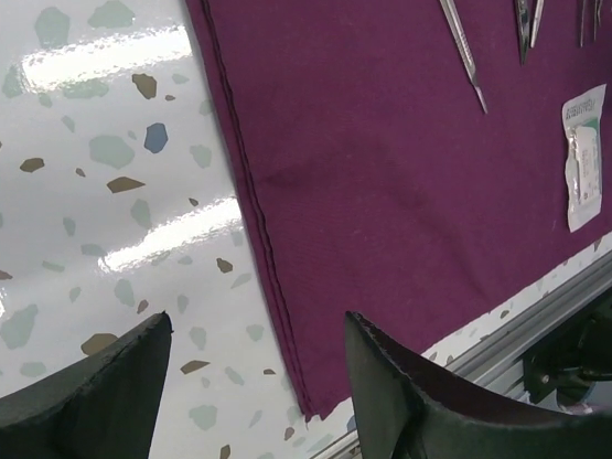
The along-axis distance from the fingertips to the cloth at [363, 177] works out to 15 centimeters.
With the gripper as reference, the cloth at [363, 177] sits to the right.
